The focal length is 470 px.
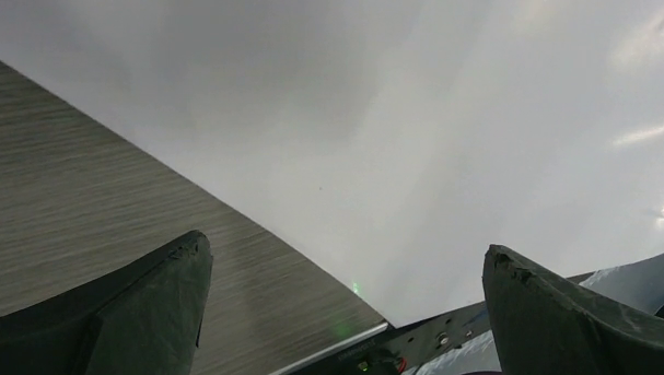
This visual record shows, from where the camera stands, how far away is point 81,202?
0.609 ft

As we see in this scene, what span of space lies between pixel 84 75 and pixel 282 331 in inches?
8.03

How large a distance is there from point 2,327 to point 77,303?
0.045 ft

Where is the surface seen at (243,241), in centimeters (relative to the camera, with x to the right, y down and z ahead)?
(-4.4, 2.7, 24.0)

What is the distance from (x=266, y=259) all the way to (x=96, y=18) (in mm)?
146

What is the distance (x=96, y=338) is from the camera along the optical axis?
0.084 metres

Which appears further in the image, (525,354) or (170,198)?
(170,198)

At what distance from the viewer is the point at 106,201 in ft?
0.624

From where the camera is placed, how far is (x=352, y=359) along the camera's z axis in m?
0.359

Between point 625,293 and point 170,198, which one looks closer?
point 170,198

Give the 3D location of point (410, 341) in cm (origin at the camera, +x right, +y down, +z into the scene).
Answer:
(6.7, 13.0, 39.5)

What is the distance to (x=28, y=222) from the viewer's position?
180mm

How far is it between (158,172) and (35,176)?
41 millimetres

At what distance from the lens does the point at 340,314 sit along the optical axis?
0.329 m

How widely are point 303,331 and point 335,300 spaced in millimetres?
32

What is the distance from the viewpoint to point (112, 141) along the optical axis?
0.578ft

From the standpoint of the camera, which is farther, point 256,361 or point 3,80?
point 256,361

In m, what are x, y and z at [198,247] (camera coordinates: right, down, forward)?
(-0.038, 0.017, 0.137)

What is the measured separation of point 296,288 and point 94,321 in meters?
0.208

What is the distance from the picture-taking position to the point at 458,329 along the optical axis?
44.1 cm

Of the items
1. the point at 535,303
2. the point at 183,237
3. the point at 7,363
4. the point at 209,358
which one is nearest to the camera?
the point at 7,363

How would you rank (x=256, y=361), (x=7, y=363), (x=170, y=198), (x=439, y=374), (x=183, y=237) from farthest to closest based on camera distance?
(x=439, y=374) → (x=256, y=361) → (x=170, y=198) → (x=183, y=237) → (x=7, y=363)

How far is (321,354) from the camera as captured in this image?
0.353 m
